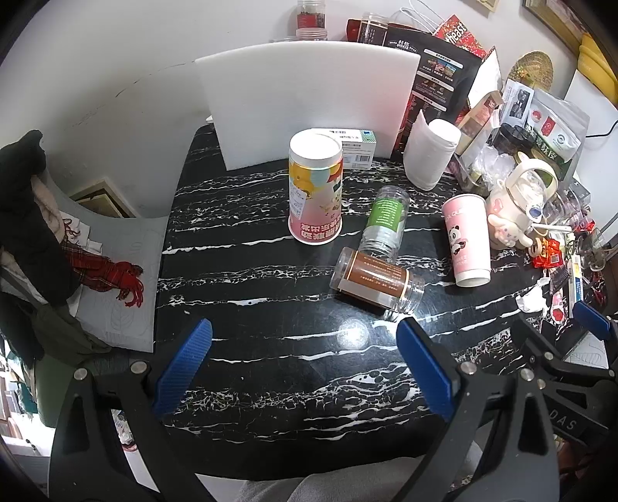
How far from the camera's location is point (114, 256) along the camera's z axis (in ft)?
2.229

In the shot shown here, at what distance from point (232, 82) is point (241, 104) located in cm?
5.1

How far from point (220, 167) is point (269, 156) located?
0.113 m

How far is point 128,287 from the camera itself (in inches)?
24.84

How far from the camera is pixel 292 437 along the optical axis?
0.800ft

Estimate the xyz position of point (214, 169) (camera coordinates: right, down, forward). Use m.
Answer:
(-0.196, -0.168, 0.473)

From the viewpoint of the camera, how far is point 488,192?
1.203ft

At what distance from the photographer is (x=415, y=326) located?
3.96 inches

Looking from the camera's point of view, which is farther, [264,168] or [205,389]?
[264,168]

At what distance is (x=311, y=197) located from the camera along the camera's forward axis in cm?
29.2

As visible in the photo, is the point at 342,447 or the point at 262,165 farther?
the point at 262,165

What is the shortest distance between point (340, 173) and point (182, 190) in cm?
35.1

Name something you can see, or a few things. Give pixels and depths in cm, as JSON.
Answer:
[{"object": "black marble table", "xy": [270, 348], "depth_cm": 30.6}, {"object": "pink panda cup", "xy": [466, 239], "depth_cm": 30.8}, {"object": "white foam board", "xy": [305, 100], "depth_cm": 35.7}, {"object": "balloon-print paper cup", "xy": [315, 193], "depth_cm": 28.5}]

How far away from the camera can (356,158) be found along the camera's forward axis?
0.432 metres

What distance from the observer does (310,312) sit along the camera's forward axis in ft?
1.082

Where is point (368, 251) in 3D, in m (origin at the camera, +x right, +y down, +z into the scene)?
(0.088, 0.006, 0.322)

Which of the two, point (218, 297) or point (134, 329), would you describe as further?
point (134, 329)

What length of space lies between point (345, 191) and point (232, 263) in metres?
0.242
